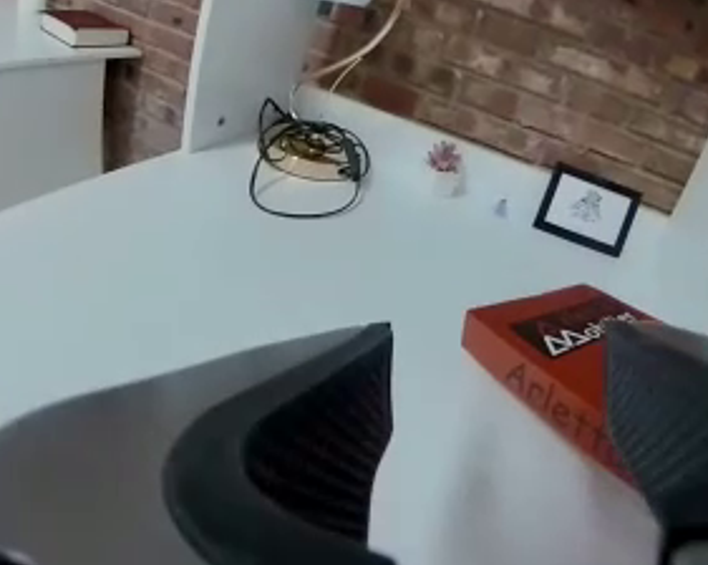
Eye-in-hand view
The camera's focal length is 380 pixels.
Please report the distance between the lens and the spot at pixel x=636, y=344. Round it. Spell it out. eight centimetres
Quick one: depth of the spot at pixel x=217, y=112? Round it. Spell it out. fifty-one centimetres
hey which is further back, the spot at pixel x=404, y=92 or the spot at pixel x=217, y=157 the spot at pixel x=404, y=92
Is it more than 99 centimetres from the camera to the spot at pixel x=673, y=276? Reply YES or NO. NO
